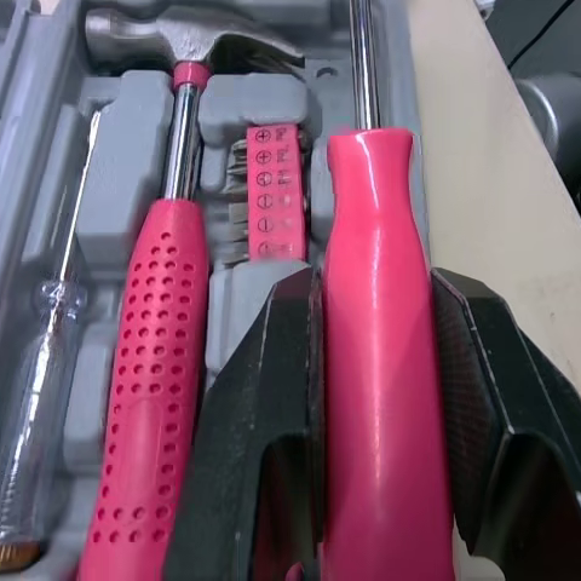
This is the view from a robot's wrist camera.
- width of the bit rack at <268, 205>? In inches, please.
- It's about 0.6 in across.
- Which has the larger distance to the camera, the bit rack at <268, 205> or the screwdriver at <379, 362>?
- That's the bit rack.
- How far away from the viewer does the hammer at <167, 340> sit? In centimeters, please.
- Around 11.2 cm.
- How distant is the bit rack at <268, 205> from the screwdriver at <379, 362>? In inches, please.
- roughly 2.8 in
